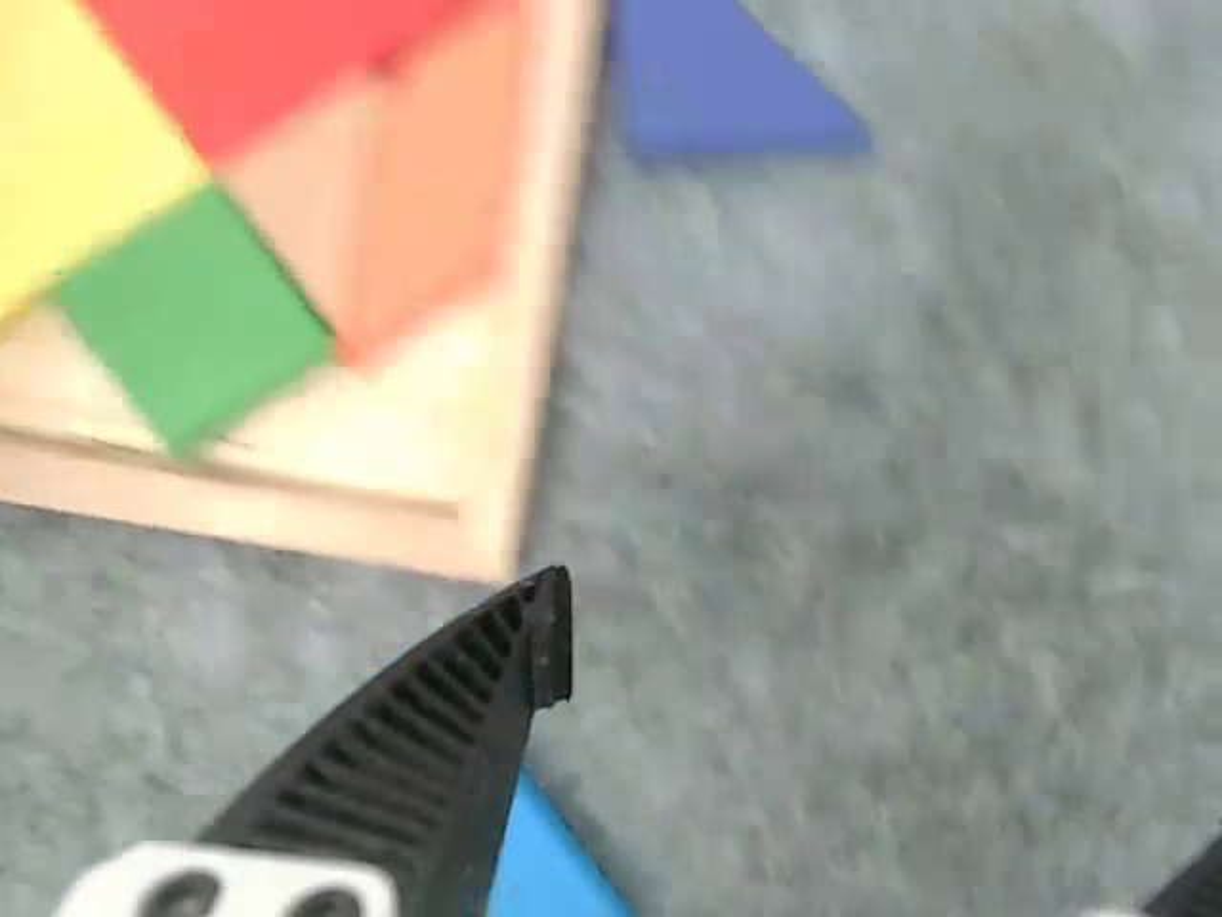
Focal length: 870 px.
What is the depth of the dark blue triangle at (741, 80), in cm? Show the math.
True span ≈ 4.3 cm
Edges: (611, 80), (823, 80)
Apparent span = 823 − 611 = 212 px
Depth = focal length × true span / apparent span = 870 × 4.3 / 212 = 17.6 cm
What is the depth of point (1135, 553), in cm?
19.0
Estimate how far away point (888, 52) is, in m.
0.18
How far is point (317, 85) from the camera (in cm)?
17.3
